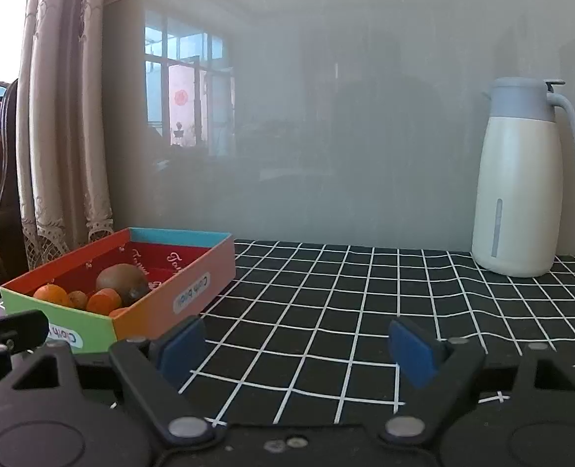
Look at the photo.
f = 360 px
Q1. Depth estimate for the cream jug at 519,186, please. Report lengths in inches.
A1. Its depth is about 15.2 inches.

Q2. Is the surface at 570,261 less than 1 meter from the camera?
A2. yes

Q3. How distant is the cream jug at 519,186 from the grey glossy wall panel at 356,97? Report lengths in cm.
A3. Just about 28.1 centimeters.

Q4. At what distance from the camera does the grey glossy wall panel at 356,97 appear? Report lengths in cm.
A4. Approximately 54.0 centimeters.

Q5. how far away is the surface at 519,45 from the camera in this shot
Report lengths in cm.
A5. Roughly 43.8 centimeters.

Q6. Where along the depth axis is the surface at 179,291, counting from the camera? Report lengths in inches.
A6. About 12.5 inches.

